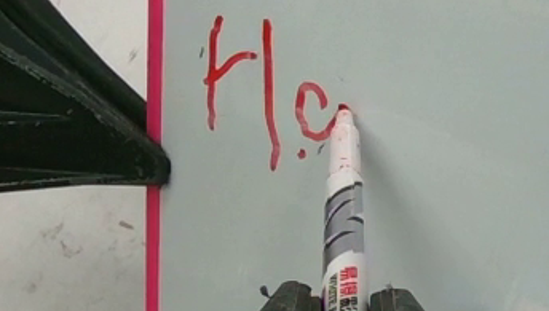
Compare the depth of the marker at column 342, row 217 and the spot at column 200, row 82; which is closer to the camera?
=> The marker at column 342, row 217.
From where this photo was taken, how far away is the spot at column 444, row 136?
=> Roughly 0.178 m.
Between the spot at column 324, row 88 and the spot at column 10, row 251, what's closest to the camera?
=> The spot at column 324, row 88.
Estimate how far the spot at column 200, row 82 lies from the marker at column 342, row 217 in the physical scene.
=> Roughly 0.085 m.
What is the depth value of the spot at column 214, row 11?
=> Roughly 0.215 m.
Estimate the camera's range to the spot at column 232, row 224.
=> Roughly 0.231 m.
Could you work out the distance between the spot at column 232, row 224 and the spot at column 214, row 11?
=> Roughly 0.067 m.
